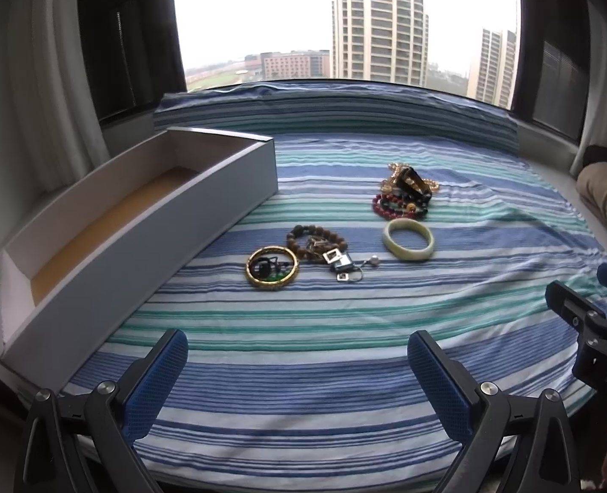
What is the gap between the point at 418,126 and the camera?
0.657 metres

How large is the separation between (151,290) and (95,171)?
1.040 feet

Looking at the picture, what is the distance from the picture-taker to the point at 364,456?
16.3cm

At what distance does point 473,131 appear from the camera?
2.100 feet

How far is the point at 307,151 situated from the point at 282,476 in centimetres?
58.8

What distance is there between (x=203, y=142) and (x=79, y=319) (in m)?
0.383

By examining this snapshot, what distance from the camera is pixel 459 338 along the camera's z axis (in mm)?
237

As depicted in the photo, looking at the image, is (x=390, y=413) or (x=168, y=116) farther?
(x=168, y=116)

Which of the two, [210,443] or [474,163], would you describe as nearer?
[210,443]

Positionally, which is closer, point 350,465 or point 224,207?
point 350,465

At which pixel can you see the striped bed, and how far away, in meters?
[341,337], 0.252 meters

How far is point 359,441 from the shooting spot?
174 mm

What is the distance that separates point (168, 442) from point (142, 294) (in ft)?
0.592

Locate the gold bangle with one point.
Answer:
(273, 267)

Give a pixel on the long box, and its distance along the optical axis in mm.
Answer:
(141, 230), 249 mm

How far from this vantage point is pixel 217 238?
1.202ft

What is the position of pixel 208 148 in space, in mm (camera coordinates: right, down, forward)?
(-181, -189, 458)

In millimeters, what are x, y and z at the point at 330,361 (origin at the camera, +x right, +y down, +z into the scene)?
(26, 109, 232)

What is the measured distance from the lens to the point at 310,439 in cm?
17.8

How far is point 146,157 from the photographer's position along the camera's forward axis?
479mm
